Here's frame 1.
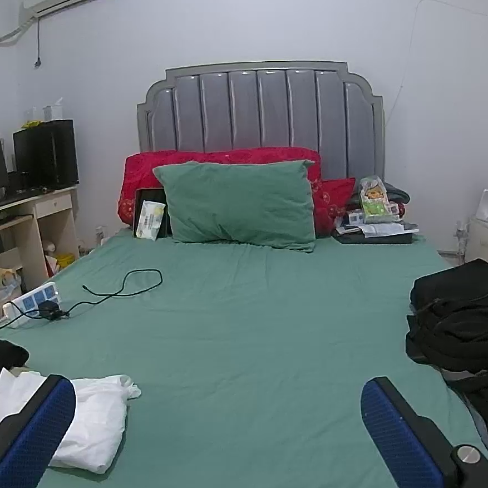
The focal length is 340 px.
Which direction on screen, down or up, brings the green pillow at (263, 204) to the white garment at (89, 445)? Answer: down
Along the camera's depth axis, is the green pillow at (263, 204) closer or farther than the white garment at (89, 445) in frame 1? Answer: farther
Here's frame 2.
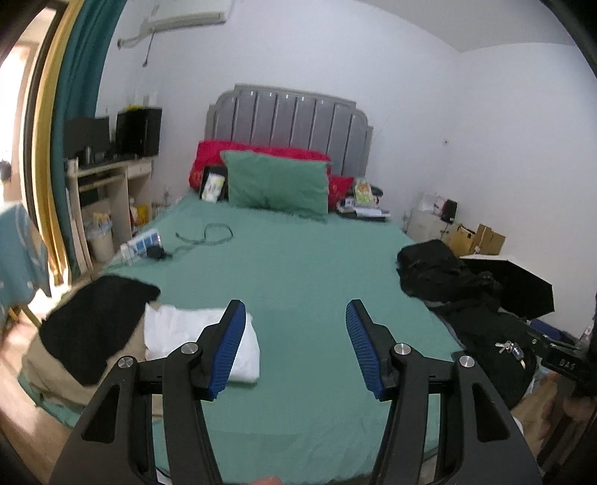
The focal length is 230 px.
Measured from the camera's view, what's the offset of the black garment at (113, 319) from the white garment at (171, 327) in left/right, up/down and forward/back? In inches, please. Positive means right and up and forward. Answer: -4.7, 0.7, -2.5
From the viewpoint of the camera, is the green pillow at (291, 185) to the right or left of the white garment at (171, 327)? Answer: right
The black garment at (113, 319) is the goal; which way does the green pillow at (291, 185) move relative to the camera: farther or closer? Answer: closer
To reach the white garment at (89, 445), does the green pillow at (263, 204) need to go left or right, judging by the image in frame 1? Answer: left
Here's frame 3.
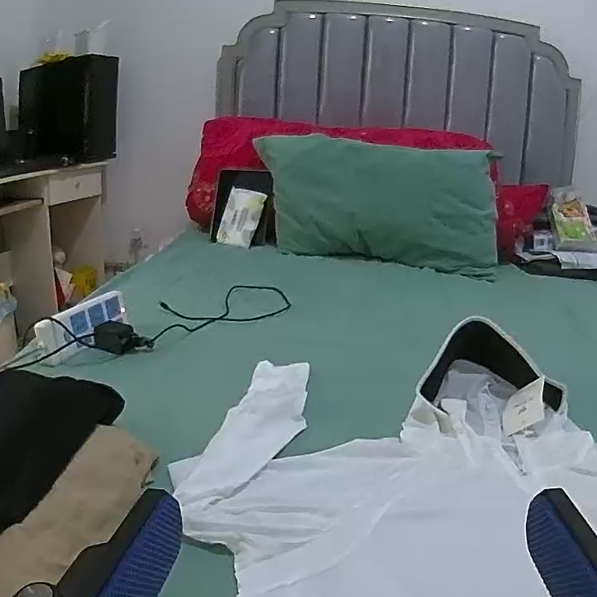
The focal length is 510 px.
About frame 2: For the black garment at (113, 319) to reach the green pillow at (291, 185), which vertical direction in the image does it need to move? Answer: up
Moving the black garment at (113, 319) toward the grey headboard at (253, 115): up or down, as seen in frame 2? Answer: up
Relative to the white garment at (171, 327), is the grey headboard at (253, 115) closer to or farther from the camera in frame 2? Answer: farther
